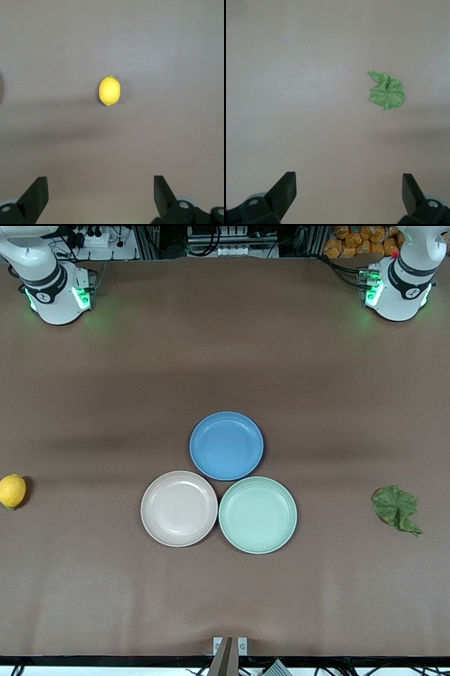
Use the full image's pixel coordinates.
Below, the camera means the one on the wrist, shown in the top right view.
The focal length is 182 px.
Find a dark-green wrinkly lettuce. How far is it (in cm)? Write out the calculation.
Location: (387, 90)
Edge pixels: (386, 73), (388, 109)
Apparent size = √((388 - 386)² + (109 - 73)²) = 36 px
Actual size ≈ 11.9 cm
Depth = focal length · actual size / apparent size = 182 · 11.9 / 36 = 60.2 cm
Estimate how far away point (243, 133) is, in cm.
63.1
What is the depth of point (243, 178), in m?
0.649
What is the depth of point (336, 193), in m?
0.644
